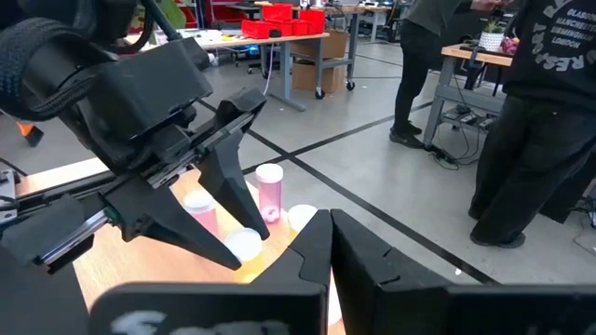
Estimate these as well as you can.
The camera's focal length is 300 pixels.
### what depth is the spot at pixel 332,137 at
(Unit: m) Format: JSON
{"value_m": 2.7}

### Find the distance between the spot at pixel 249,201 and the camera. (Unit: m) Format: JSON
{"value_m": 0.2}

### The spot at pixel 314,210 closer than 0.2 meters to the lens? Format: JSON
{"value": false}

### How long would a straight line from the spot at pixel 332,137 to the spot at pixel 575,238 be? (Unit: m) Format: JSON
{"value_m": 1.8}

### Estimate the distance from the camera to the spot at pixel 575,238. (Unit: m) Format: JSON
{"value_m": 1.7}

### Out of the spot at pixel 299,76 and the spot at pixel 564,231, which is closer in? Format: JSON
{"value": "spot at pixel 564,231"}

